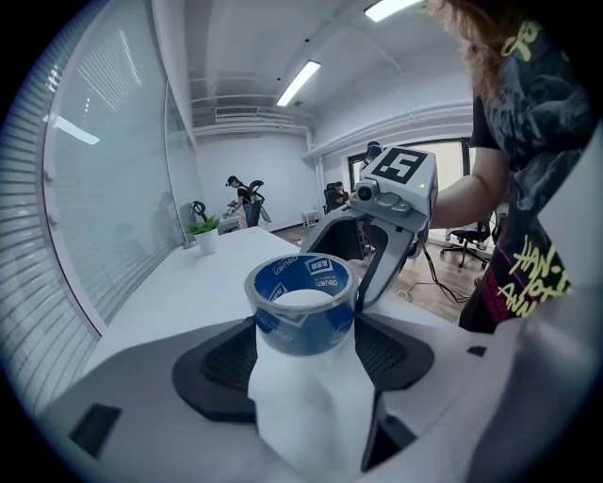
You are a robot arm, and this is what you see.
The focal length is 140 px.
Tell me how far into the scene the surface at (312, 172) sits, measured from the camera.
399.6 centimetres
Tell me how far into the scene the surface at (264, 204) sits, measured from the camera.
353.7 centimetres
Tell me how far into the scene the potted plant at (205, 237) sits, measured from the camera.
52.2 centimetres
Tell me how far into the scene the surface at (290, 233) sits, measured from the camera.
371.8 centimetres
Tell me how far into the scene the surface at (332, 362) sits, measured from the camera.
14.9 centimetres
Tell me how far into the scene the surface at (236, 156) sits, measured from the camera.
287.5 centimetres
